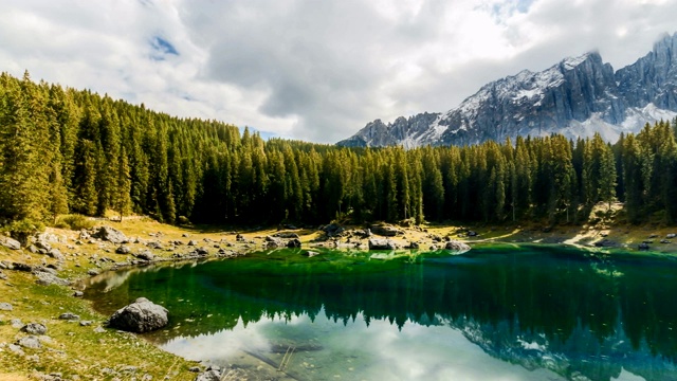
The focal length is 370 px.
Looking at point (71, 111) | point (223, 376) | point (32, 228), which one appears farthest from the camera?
point (71, 111)

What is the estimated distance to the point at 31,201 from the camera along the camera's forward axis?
41.5 metres

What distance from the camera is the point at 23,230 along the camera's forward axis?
38.7 m

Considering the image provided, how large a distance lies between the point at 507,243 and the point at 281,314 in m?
64.7

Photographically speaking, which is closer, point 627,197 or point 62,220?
point 62,220

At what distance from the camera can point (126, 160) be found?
76750 mm

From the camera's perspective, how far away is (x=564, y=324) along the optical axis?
28.0 meters

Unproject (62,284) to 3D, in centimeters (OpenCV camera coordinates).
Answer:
(-2591, 880, 3447)

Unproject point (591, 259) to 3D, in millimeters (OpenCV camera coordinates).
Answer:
(40520, 11082, 58625)

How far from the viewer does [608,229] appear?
78188 mm

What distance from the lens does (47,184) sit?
50.2 meters

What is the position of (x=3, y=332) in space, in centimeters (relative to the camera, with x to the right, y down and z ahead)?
(-1730, 735, 1894)

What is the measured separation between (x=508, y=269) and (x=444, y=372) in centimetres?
3550

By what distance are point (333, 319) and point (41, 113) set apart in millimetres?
58762

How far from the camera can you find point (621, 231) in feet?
248

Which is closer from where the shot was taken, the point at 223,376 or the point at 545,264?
the point at 223,376

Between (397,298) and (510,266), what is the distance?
25964mm

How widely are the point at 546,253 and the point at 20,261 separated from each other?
75.1 meters

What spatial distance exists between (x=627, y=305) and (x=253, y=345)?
1289 inches

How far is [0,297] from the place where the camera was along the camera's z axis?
1006 inches

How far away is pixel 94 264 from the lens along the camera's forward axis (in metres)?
44.8

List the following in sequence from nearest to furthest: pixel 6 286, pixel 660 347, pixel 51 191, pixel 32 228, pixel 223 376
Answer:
pixel 223 376, pixel 660 347, pixel 6 286, pixel 32 228, pixel 51 191
